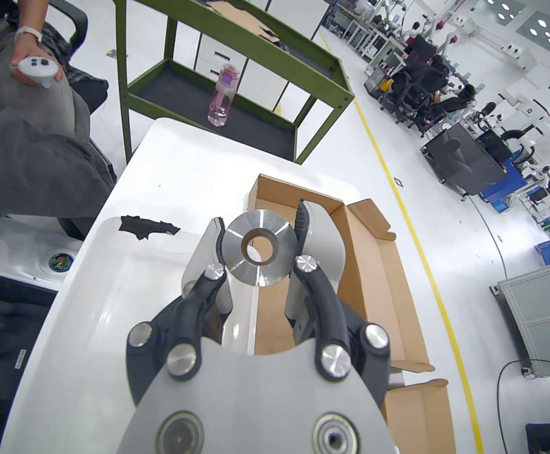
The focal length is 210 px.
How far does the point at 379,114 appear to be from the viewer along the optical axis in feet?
10.993

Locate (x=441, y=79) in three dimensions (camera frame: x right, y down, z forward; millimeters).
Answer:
(2773, -2216, 3005)

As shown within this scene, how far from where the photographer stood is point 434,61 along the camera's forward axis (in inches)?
115.50

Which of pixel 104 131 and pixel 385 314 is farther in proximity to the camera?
pixel 104 131

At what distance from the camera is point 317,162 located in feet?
5.833

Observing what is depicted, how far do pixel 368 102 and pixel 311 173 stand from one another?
12.207ft

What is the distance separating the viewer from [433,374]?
1.158 m

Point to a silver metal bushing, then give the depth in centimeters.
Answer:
(241, 266), 10.8 centimeters

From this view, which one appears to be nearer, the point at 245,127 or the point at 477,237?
the point at 245,127

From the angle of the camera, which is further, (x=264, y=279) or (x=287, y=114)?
(x=287, y=114)

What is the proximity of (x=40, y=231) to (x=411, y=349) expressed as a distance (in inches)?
37.10

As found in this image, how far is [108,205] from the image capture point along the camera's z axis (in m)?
0.341

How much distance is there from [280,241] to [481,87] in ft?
23.111

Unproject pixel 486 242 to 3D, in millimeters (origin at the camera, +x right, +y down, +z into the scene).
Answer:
(3137, 343, 2691)

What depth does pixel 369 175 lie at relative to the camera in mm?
2060

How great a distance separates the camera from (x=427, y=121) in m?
3.661

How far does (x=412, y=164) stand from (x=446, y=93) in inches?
73.65

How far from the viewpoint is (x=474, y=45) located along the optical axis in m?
4.130
